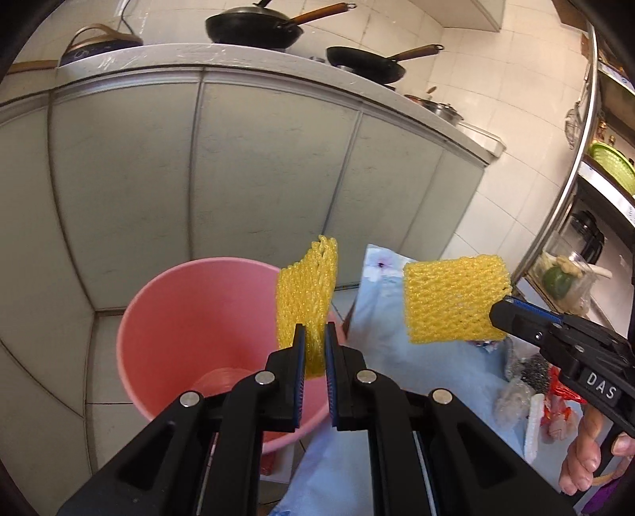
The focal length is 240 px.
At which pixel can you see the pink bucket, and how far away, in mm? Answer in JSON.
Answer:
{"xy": [158, 317], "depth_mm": 234}

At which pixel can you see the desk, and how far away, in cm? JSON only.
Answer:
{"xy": [396, 357], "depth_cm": 24.4}

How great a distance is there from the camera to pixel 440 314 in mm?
139

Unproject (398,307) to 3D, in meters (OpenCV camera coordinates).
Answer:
(0.108, 0.050, 0.308)

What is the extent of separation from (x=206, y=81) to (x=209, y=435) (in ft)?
1.818

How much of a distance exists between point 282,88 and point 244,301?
45.2cm

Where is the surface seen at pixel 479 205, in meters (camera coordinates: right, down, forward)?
(0.779, -0.307, 0.952)

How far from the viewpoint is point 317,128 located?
0.526 m

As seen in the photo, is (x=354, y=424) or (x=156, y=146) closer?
(x=354, y=424)

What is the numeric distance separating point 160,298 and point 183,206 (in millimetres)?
364

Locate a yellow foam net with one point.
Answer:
(307, 301)

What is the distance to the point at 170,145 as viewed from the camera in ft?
1.338

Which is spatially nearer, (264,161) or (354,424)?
(354,424)

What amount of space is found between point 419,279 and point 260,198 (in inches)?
20.65

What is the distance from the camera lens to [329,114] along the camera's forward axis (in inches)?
20.03

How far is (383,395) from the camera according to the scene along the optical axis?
6.8cm

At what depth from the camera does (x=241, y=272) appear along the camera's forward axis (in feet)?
0.971

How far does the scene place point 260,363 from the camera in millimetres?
383

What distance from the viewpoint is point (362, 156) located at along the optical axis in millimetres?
625

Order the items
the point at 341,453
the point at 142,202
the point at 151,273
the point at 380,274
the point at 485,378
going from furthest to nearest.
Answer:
the point at 151,273 > the point at 142,202 > the point at 380,274 > the point at 485,378 > the point at 341,453
